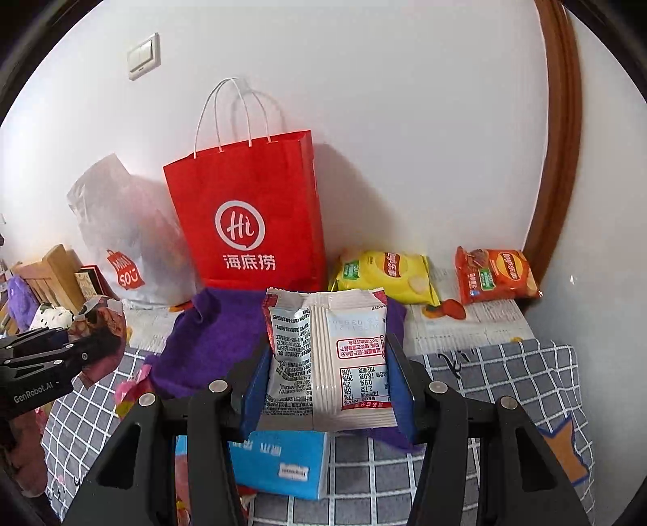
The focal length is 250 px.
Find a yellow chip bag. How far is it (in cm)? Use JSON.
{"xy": [403, 274], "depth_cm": 41.5}
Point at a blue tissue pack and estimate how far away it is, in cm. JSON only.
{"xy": [284, 463], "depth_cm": 17.3}
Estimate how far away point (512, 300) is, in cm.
39.8
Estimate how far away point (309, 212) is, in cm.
32.4
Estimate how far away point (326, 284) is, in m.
0.439
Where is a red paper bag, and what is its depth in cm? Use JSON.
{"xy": [246, 201], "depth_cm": 32.3}
